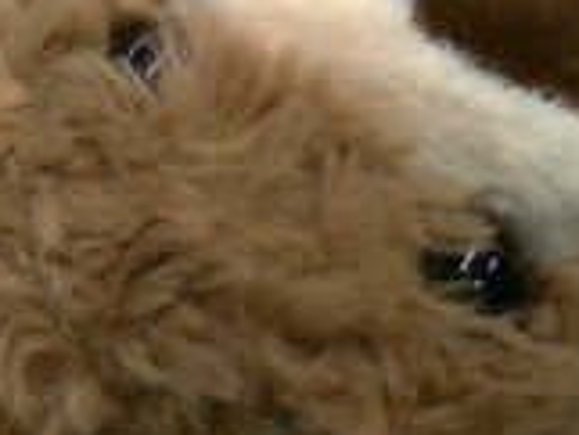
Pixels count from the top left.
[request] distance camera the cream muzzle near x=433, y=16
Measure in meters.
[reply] 0.076 meters
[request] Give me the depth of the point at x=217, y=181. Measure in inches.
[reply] 2.9 inches
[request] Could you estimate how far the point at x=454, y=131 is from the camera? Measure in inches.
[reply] 3.0 inches
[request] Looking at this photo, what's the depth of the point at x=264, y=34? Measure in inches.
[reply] 3.0 inches
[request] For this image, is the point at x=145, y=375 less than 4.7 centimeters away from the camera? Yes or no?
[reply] no
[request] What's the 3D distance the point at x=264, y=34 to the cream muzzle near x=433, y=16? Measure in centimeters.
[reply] 1.6 centimeters
